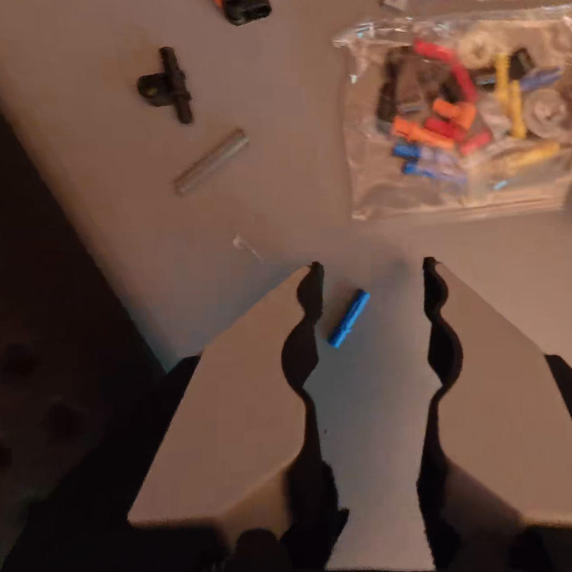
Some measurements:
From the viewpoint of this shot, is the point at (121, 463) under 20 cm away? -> Yes.
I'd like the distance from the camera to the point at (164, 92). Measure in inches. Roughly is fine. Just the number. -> 6
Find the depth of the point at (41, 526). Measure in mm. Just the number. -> 68
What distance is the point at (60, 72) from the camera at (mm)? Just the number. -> 168
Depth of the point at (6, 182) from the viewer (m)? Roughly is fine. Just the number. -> 0.15
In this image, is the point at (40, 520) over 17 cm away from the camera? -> No.
